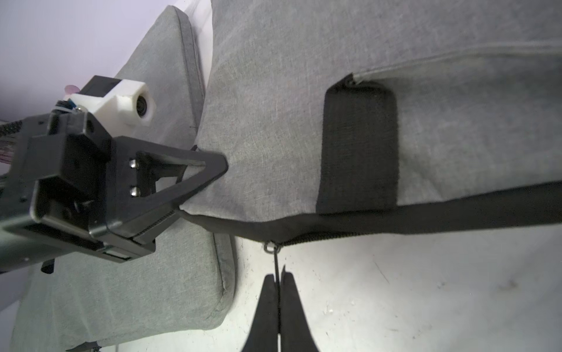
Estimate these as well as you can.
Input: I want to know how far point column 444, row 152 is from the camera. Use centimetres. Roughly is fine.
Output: approx. 9 centimetres
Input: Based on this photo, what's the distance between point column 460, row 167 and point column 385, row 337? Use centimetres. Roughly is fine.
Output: approx. 11 centimetres
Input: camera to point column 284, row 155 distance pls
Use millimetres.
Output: approx. 133 millimetres
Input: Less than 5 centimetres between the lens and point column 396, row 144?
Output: no
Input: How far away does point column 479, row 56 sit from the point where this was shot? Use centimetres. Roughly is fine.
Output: approx. 8 centimetres
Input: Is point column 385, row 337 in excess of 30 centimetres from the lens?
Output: no
